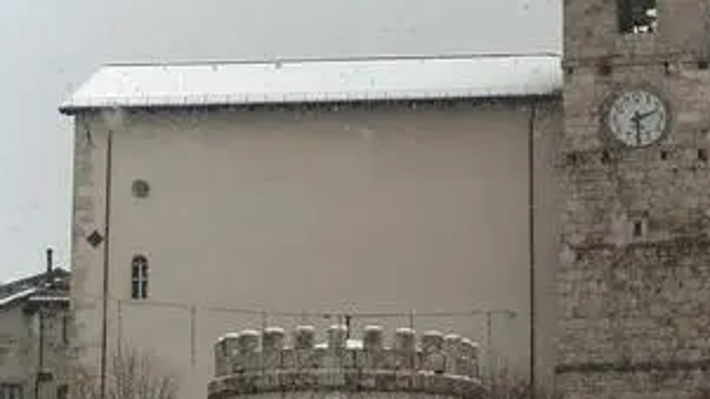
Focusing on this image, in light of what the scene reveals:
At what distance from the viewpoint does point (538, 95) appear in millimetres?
66375

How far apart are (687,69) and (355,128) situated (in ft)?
35.6

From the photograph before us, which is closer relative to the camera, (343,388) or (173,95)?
(343,388)

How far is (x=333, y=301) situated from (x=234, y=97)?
721 cm

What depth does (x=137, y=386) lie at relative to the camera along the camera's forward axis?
6380 cm

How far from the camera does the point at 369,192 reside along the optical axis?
67.3 m

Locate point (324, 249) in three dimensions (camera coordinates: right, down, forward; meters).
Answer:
(-0.92, 1.49, 67.32)

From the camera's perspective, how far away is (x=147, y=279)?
6749cm

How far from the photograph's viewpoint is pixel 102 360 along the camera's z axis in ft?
217

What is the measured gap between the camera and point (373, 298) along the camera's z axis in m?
66.6

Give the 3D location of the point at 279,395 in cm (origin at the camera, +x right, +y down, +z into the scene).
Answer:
(-184, 478, 5490)

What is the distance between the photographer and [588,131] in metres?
63.0

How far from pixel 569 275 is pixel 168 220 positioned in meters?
13.0

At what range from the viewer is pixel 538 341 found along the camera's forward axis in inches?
2537

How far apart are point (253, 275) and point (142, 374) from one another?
4813 millimetres

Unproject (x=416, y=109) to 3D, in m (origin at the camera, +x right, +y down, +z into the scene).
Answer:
(1.86, -2.72, 67.76)

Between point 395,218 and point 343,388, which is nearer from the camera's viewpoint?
point 343,388

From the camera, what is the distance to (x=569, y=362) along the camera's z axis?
62044mm

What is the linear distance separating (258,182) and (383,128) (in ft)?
13.7

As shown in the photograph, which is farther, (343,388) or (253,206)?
(253,206)

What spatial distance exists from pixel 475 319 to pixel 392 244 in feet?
11.6
